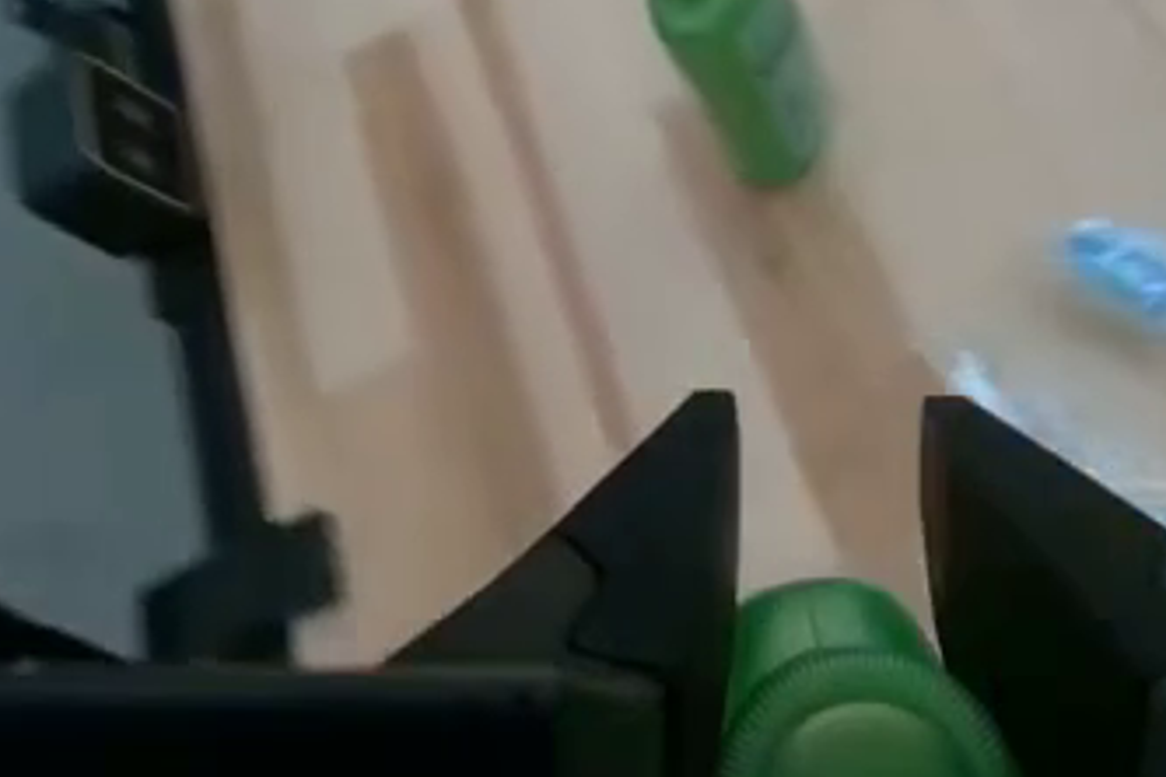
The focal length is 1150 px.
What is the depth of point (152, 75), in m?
0.391
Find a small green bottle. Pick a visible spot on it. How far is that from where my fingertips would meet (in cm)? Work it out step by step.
Where the fingertips would meet: pixel (838, 444), depth ≈ 10.9 cm
Small green bottle: pixel (831, 729), depth ≈ 7.2 cm
Ahead = object depth − fingertip depth = 7.2 − 10.9 = -3.7 cm
Right of the fingertips ≈ -0.4 cm
Down from the fingertips ≈ 1.2 cm
Total distance = √(ahead² + right² + down²) = √((-3.7)² + (-0.4)² + 1.2²) = 3.9 cm
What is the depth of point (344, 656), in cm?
29.8
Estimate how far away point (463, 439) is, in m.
0.312
